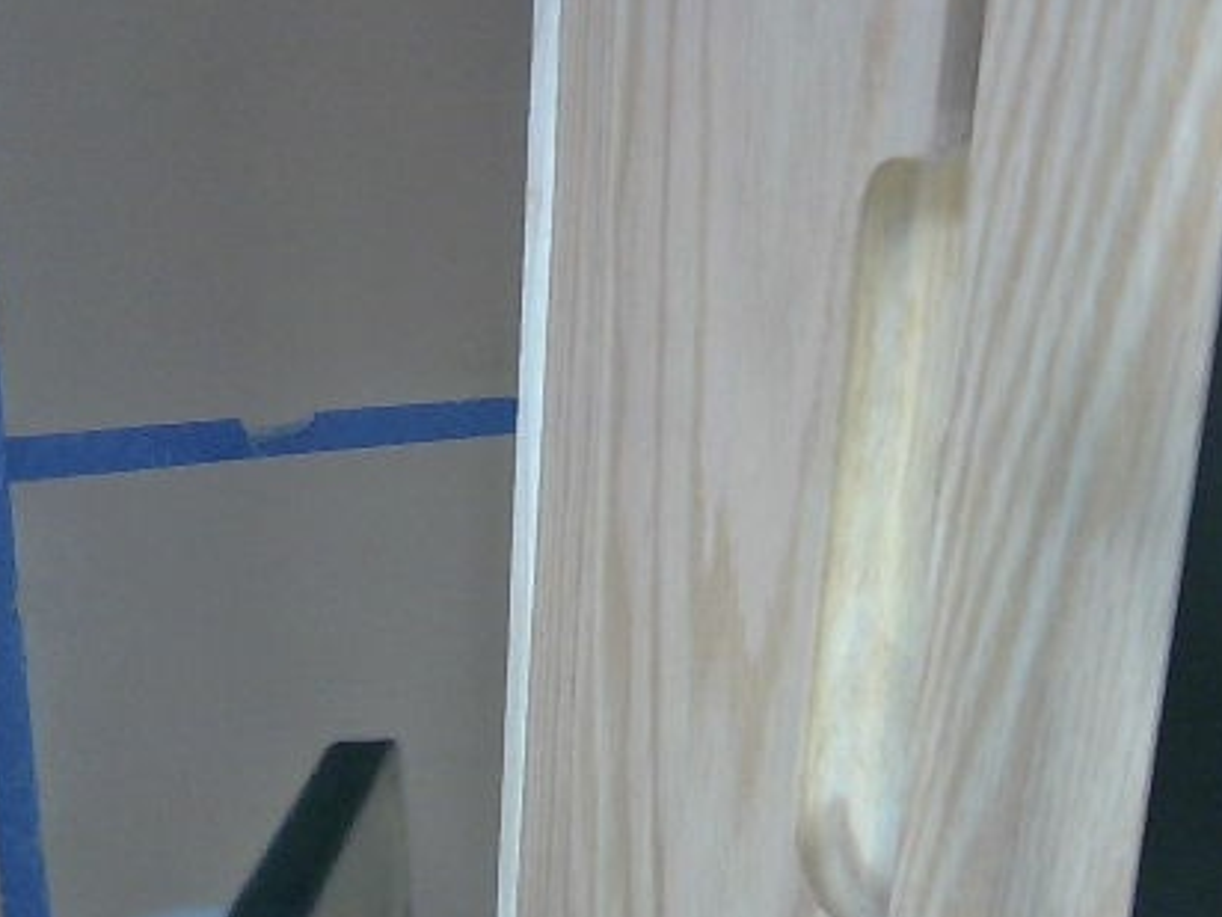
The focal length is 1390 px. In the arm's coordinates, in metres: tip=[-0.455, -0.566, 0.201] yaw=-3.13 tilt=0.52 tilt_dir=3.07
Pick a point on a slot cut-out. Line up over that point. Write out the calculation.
Slot cut-out: at (873, 559)
Spot straight below the gripper: (360, 421)
Gap right in the picture ≈ 0.044 m
Gap up in the picture ≈ 0.002 m
Picture right, in the arm's axes = (cos(yaw), sin(yaw)) = (cos(-3.13), sin(-3.13)) = (-1.000, -0.012)
Picture up, in the arm's axes = (-sin(yaw), cos(yaw)) = (0.012, -1.000)
Move = gap right × picture right + gap up × picture up = 0.044 × (-1.000, -0.012) + 0.002 × (0.012, -1.000) = (-0.044, -0.003) m
Target = tip + move = (-0.455, -0.566) + (-0.044, -0.003) = (-0.499, -0.569) m
Distance to move = √((-0.044)² + (-0.003)²) = 0.044 m
Lined up before the move (within 0.02 m)? 0.044 ≥ 0.02, so no
